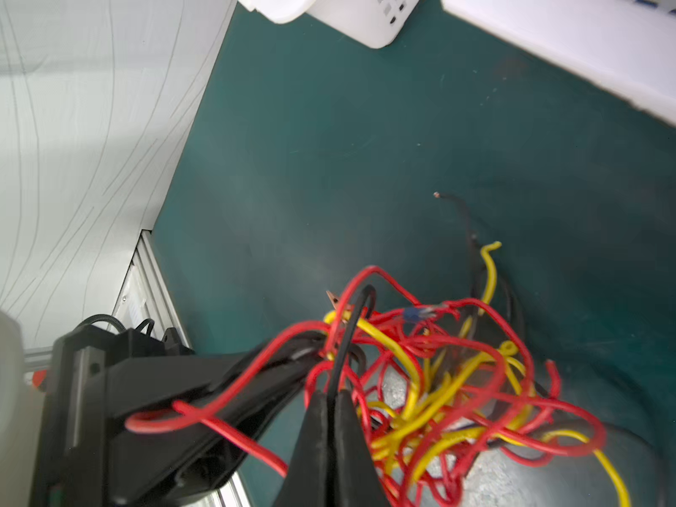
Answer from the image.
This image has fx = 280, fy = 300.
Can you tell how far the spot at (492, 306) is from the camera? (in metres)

Somewhere near 0.18 metres.

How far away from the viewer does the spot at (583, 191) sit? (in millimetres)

The depth is 158 millimetres.

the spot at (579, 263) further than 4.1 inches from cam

yes

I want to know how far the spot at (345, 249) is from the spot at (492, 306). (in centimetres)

Around 12 centimetres.

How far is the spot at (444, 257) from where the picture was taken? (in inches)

The spot at (444, 257) sits about 8 inches away.

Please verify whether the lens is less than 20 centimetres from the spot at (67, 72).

no

